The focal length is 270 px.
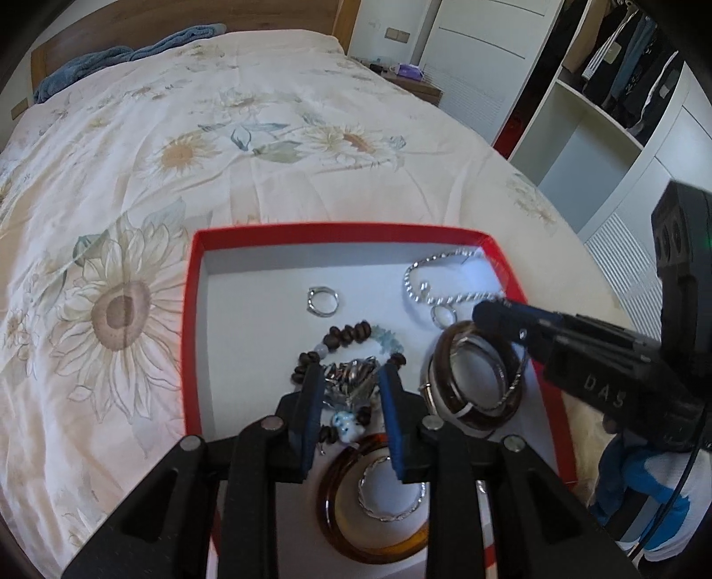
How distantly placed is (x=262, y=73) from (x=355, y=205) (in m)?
0.58

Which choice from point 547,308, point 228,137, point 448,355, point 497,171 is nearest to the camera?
point 448,355

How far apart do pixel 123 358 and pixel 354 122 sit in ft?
1.26

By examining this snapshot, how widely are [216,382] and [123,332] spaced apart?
7.4 centimetres

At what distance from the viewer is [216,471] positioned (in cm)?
6.2

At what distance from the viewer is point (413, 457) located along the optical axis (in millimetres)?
69

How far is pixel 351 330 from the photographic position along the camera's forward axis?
0.514 ft

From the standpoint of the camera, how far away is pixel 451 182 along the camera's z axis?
10.68 inches

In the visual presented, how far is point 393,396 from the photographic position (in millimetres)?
94

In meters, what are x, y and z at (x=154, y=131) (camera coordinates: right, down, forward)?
(-0.271, -0.231, 0.246)

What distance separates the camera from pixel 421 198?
0.773ft

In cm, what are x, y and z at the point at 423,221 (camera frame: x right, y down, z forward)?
(6.0, -6.7, 21.9)

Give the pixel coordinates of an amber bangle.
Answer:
[333,526]

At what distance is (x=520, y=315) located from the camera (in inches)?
4.89

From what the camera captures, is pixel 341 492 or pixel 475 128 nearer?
pixel 341 492

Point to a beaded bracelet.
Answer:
[351,334]

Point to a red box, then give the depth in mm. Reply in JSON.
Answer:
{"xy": [192, 311], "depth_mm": 112}

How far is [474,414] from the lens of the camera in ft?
0.44

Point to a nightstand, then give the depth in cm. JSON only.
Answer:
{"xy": [420, 88], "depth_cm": 114.1}

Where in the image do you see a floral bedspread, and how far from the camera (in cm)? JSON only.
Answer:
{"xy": [177, 156], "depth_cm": 22.1}

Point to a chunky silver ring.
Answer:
(349,379)

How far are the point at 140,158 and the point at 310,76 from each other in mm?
488

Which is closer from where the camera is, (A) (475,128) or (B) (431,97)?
(A) (475,128)
